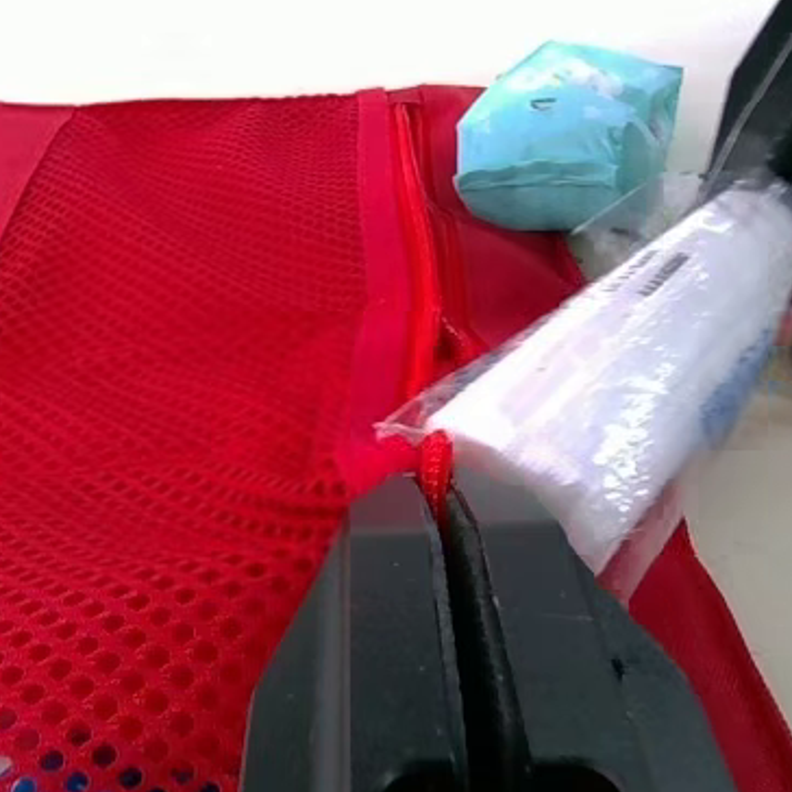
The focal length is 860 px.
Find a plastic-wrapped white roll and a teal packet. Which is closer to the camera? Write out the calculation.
Plastic-wrapped white roll: at (634, 381), depth: about 10.5 cm
Teal packet: at (571, 131), depth: about 20.2 cm
Depths: 10.5 < 20.2
Answer: plastic-wrapped white roll
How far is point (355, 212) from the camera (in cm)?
21.4
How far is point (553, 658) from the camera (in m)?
0.062
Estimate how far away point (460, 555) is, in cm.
7.5
